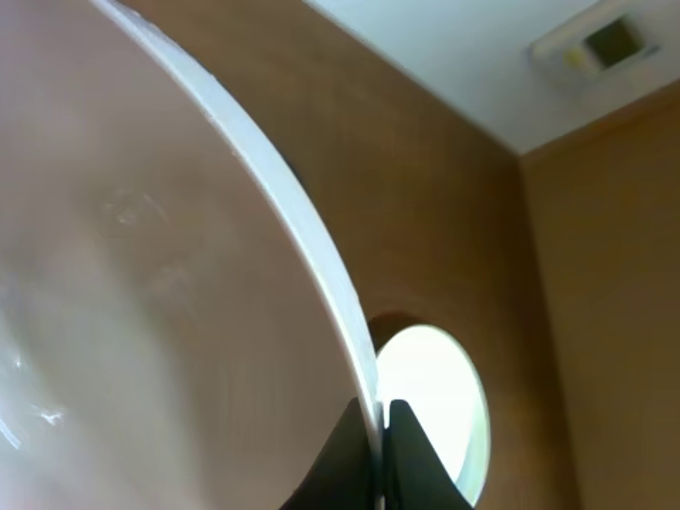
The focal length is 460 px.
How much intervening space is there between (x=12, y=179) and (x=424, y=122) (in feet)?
1.819

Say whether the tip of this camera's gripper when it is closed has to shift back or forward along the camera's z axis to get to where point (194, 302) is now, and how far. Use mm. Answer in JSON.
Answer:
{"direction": "forward", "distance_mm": 31}

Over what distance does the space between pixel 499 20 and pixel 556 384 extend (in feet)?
1.671

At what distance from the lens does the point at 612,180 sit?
0.690 m

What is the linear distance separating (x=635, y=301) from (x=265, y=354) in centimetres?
68.6

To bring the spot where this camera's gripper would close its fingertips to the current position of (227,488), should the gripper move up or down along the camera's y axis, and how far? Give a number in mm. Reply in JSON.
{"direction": "down", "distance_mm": 31}

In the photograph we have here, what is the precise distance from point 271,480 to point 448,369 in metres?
0.395

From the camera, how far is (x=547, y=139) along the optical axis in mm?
767

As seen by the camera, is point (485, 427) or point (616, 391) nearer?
point (485, 427)

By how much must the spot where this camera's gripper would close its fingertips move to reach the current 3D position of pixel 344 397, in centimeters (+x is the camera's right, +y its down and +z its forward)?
(-0.6, -0.2, 1.2)

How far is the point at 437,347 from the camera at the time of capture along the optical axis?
0.487m

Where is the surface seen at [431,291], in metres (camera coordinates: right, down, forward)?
(0.105, 0.041, 0.520)

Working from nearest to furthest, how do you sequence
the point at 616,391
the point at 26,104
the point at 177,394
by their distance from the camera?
the point at 26,104, the point at 177,394, the point at 616,391

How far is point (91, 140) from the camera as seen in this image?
0.384 feet

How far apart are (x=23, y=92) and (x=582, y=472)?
2.504 ft

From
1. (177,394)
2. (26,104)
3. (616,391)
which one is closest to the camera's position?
(26,104)

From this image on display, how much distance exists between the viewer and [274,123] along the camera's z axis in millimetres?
435

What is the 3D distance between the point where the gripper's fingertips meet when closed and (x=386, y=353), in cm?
34.3

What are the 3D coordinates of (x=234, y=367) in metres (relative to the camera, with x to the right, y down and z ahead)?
(-0.028, 0.030, 0.125)

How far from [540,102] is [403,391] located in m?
0.506

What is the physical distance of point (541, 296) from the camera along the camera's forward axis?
710 mm

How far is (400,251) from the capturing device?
503mm

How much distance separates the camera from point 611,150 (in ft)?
2.299

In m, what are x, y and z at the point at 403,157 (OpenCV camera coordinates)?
(0.078, -0.119, 0.559)

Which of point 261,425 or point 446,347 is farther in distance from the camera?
point 446,347

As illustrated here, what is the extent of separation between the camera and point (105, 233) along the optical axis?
12.9 cm
